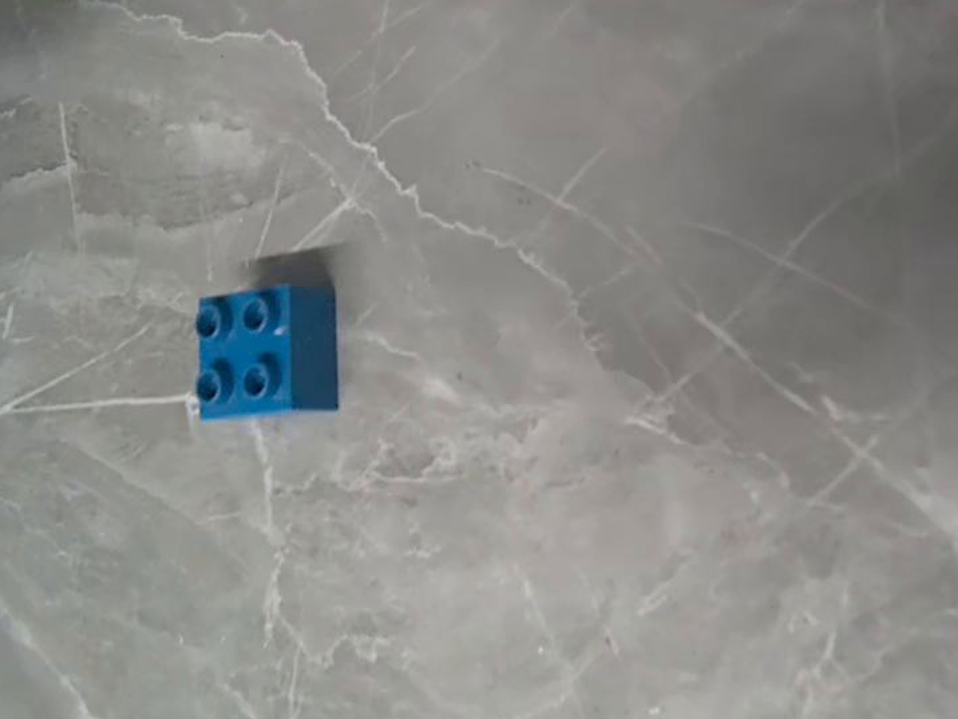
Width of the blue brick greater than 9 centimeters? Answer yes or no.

No

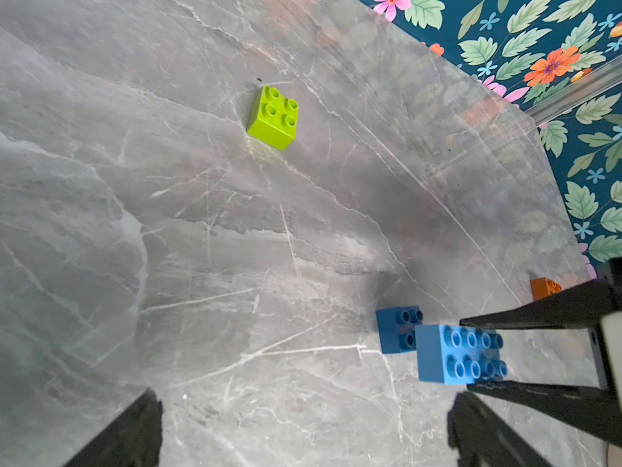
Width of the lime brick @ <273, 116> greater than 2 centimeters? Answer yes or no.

Yes

